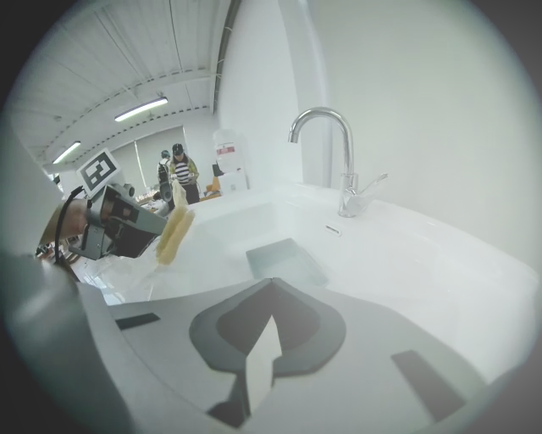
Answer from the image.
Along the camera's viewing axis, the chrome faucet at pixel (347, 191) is 10.9 in out.
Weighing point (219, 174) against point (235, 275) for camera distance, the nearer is point (235, 275).
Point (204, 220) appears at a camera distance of 17.1 in.
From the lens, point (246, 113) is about 36.9 in away.
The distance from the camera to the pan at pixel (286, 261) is 15.0 in.
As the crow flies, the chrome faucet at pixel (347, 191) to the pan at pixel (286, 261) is 10.3 in.
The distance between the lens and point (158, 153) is 117.4 in.
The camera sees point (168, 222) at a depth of 6.7 in.
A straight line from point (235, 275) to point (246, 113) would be 48.3 in long.
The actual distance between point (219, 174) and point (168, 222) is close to 144.0 in.
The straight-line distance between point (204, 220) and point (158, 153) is 180.0 in.
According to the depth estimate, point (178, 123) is 112.9 in from the camera.
